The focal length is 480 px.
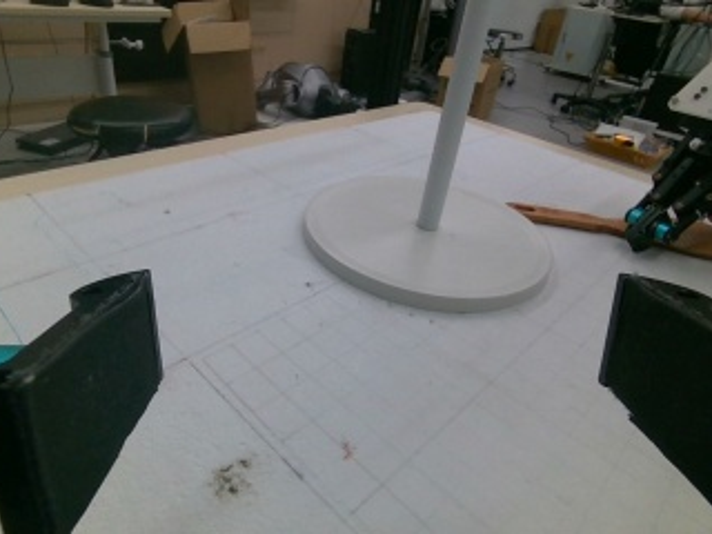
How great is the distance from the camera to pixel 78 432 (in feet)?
0.210

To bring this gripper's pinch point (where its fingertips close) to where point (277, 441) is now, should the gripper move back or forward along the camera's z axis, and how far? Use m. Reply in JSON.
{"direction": "forward", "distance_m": 0.118}

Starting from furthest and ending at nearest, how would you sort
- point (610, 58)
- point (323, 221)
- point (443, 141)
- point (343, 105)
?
point (610, 58)
point (343, 105)
point (323, 221)
point (443, 141)

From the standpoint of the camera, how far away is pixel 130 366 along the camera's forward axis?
7.8 cm

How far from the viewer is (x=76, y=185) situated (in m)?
0.428

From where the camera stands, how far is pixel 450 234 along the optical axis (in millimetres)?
415

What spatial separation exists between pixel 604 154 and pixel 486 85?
0.773 metres

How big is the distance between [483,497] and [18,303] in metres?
0.287

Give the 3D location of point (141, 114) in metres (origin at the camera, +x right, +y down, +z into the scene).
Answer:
(-0.558, -0.395, 1.221)

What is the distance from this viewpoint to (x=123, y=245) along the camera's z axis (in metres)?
0.356

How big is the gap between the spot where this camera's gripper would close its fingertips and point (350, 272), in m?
0.237

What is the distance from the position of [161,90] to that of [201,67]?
12.27 inches

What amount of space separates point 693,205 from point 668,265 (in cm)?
5.7

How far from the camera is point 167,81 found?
2.250m

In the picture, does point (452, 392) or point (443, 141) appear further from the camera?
point (443, 141)

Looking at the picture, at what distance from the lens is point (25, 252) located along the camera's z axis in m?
0.332

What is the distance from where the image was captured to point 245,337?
11.44 inches

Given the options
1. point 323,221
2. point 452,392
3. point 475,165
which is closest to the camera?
point 452,392

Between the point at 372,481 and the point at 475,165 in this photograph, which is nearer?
the point at 372,481

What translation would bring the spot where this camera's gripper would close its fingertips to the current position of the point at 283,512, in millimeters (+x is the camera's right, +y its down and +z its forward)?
(-35, 97, 89)

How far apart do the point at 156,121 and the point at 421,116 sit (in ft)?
2.482

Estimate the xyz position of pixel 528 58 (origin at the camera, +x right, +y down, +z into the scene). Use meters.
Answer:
(1.619, -1.963, 4.621)

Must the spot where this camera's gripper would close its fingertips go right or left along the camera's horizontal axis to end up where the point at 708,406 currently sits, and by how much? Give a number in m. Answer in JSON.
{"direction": "right", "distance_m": 0.048}

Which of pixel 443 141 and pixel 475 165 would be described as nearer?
pixel 443 141

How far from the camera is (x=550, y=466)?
0.798ft

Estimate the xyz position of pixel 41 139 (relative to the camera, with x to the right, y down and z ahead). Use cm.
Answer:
(-129.9, -52.8, 191.5)

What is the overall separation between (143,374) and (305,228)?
31.4cm
